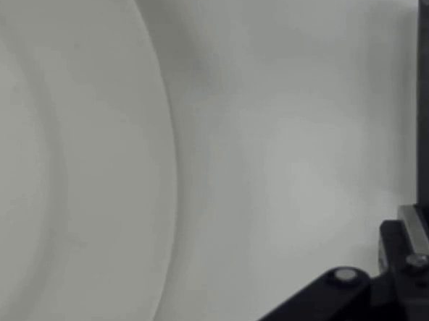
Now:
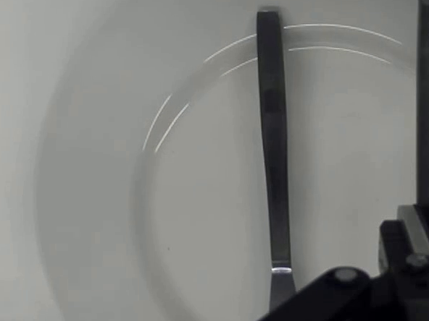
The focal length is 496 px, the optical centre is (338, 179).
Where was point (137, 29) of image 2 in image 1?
out of view
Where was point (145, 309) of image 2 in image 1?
out of view
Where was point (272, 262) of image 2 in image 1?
out of view
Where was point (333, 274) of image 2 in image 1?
on the gripper
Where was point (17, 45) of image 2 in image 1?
out of view
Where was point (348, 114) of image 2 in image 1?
out of view
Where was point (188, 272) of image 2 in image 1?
out of view
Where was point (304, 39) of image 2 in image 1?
out of view
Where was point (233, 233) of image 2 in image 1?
out of view
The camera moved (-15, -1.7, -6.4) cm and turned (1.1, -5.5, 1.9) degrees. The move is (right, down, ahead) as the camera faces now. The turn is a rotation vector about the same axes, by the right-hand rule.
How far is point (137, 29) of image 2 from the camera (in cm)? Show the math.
Match in image 1: out of view, so can't triangulate
Depth by eye ≈ 21.5 cm
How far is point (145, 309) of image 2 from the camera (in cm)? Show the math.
Match in image 1: out of view, so can't triangulate
Depth by eye ≈ 24.8 cm
